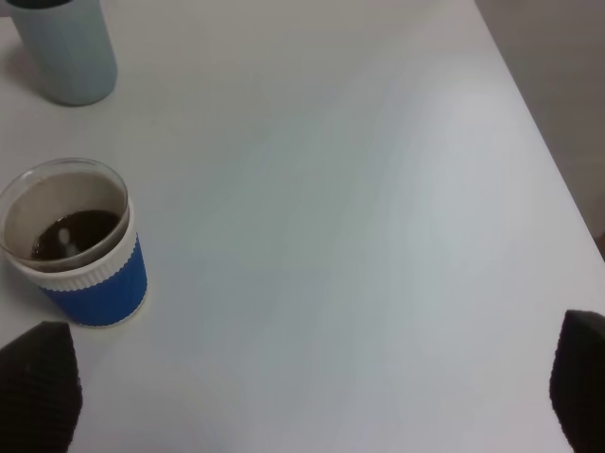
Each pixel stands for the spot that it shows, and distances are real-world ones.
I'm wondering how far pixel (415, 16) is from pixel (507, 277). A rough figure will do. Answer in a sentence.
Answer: The real-world distance between pixel (507, 277) and pixel (415, 16) is approximately 0.34 m.
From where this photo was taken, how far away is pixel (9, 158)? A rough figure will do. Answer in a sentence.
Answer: Seen from the camera, pixel (9, 158) lies at a depth of 0.46 m.
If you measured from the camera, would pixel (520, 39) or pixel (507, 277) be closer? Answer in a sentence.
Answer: Between pixel (520, 39) and pixel (507, 277), the one closer to the camera is pixel (507, 277).
